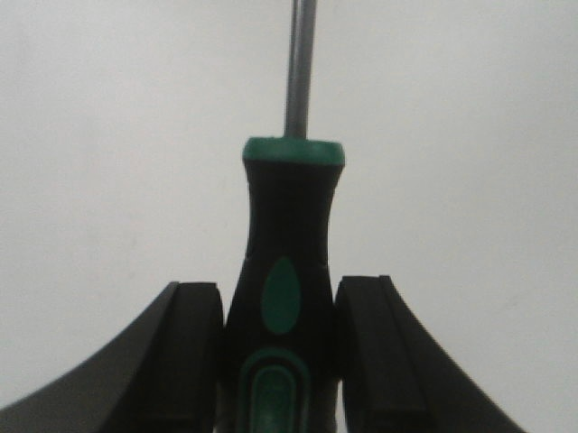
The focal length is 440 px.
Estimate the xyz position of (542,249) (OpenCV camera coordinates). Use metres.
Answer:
(0.159, 0.032, 0.273)

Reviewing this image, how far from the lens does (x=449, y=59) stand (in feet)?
0.914

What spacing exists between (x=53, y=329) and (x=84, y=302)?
2.1 cm

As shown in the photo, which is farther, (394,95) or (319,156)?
(394,95)

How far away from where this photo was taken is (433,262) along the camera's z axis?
0.266 meters

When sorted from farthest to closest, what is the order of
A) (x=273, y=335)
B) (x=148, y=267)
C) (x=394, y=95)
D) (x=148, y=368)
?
(x=394, y=95) > (x=148, y=267) > (x=273, y=335) > (x=148, y=368)

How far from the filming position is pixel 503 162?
0.276 metres

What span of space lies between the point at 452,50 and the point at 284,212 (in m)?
0.229

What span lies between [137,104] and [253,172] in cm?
18.3

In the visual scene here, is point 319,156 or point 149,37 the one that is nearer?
point 319,156

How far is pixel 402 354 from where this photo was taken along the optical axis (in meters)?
0.079

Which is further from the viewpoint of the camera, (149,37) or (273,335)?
(149,37)

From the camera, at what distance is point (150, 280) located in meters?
0.250

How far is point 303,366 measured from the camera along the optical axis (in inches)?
3.85

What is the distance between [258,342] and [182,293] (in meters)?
0.020

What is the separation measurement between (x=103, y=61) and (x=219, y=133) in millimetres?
77

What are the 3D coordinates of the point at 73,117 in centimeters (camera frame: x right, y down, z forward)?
(-11.7, -4.5, 25.4)

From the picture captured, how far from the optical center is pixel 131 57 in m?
0.259

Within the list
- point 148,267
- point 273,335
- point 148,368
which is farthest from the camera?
point 148,267

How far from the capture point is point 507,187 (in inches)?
10.81

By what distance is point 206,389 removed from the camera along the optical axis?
8.0cm

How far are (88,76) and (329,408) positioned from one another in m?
0.229

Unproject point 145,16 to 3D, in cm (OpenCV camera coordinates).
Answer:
(-7.8, -10.5, 26.2)
